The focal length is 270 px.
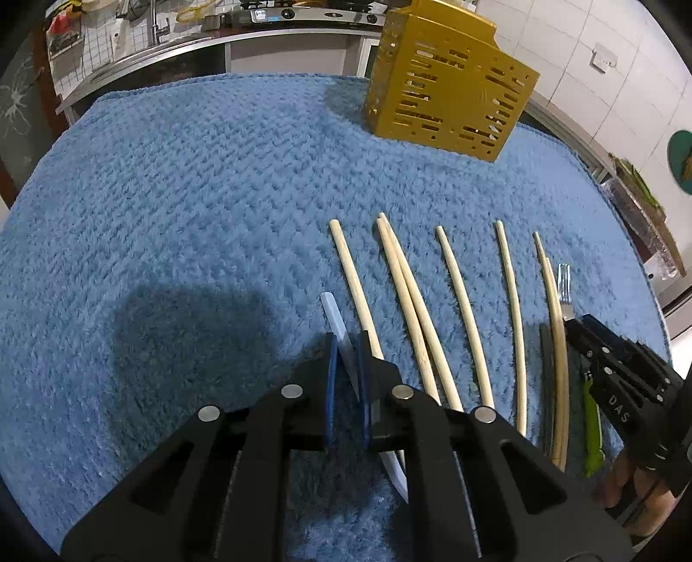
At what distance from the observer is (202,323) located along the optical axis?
0.119 metres

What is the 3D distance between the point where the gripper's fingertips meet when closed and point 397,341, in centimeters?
2.7

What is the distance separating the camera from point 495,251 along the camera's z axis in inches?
7.09

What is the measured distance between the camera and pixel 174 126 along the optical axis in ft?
0.672

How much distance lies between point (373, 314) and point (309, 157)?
0.136 m

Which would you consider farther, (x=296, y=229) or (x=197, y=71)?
(x=197, y=71)

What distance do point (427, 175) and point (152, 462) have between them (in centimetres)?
24.5

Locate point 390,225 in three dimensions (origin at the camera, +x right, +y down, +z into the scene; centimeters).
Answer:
(3.0, -3.3, 17.2)

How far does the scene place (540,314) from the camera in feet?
0.520

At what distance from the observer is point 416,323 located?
134 mm

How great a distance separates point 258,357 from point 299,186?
0.119 meters

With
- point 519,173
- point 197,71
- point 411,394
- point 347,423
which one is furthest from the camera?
point 197,71

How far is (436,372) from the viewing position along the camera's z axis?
12.6cm

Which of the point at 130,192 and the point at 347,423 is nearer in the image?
the point at 347,423

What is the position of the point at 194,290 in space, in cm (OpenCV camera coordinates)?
(-8.1, 0.8, 12.7)

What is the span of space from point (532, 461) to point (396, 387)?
4.9cm

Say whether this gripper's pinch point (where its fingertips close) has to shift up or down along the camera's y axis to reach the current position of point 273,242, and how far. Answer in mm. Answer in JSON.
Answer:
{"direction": "up", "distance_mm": 54}

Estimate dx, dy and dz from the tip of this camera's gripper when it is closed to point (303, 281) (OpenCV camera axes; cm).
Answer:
(-2.2, -3.2, 1.1)

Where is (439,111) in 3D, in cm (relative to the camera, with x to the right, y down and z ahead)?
(8.9, -15.6, 20.7)

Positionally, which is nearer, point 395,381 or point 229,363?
point 395,381

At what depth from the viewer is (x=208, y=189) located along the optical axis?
0.164 m

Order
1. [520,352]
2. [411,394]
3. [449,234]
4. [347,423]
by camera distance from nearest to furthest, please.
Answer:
1. [411,394]
2. [347,423]
3. [520,352]
4. [449,234]

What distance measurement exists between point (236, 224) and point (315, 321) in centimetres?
7.9

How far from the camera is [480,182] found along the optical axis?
0.741 ft

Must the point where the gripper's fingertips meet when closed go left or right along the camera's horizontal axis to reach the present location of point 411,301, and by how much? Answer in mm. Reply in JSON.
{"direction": "right", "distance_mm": 35}

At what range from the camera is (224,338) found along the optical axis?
4.66 inches

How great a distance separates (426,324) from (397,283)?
2.7 centimetres
